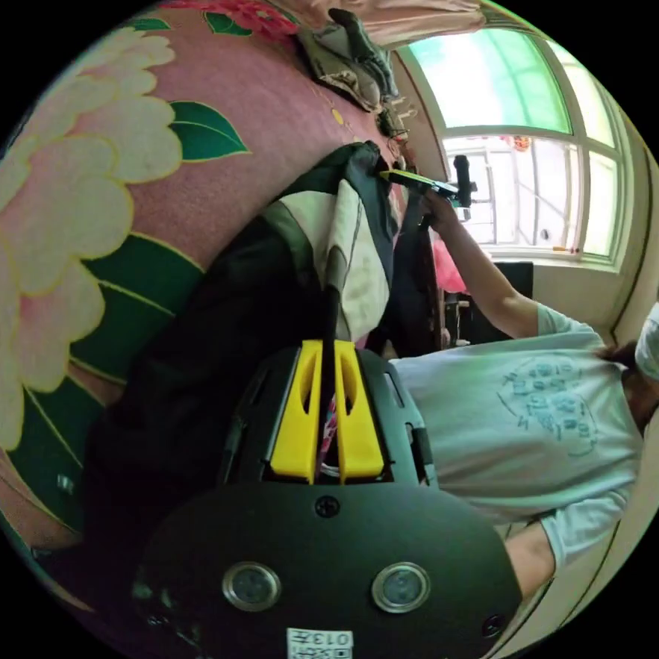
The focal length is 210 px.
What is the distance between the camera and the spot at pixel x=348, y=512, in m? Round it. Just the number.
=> 0.04
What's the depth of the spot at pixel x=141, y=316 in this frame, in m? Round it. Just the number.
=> 0.16
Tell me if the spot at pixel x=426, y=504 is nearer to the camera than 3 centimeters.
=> no
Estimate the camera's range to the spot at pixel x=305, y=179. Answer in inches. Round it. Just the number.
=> 12
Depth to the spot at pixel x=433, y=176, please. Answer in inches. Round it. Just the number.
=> 54
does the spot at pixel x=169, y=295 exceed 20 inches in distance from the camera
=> no
